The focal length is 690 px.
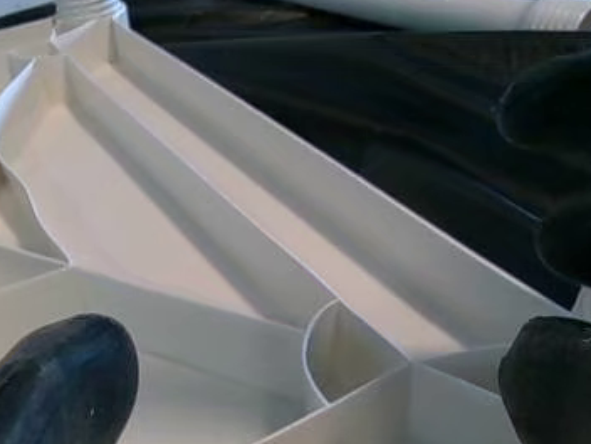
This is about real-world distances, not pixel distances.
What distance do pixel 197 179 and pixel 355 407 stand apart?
0.452ft

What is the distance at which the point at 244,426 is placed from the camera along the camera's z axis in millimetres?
188

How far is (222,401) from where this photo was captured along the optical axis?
7.75 inches

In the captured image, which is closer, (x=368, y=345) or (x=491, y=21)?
(x=368, y=345)

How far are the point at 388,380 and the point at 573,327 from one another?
3.44 inches

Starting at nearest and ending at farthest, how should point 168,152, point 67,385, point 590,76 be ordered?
point 67,385 < point 590,76 < point 168,152

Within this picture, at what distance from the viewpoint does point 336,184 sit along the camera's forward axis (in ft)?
0.857

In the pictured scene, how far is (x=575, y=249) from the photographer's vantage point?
105 mm

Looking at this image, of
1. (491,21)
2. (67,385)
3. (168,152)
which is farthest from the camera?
(491,21)

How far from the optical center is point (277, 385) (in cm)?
19.8

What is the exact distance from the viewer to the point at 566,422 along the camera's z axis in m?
0.087

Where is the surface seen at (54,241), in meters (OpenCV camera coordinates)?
(-0.097, 0.008, 0.272)

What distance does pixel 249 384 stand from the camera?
20.1 centimetres

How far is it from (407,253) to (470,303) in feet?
0.097

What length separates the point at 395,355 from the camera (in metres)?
0.187

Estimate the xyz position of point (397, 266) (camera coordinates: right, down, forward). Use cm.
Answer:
(3.4, 1.5, 23.2)

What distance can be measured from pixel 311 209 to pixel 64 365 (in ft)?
0.641

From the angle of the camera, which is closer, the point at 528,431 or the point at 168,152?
the point at 528,431

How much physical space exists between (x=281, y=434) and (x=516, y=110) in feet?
0.316

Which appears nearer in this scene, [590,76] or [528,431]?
[528,431]

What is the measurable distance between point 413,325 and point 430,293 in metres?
0.012

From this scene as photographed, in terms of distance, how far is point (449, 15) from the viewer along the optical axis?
442mm

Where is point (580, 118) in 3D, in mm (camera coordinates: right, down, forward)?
(68, -24, 167)
